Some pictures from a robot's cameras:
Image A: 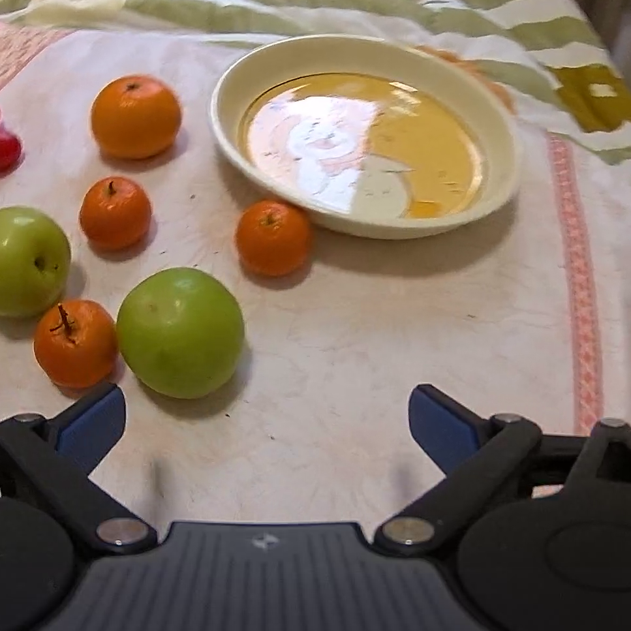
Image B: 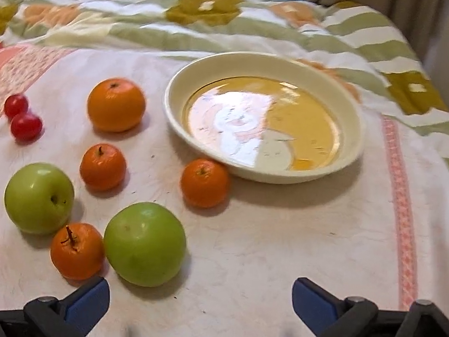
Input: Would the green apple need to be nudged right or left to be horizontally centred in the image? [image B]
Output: right
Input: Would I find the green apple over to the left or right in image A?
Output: left
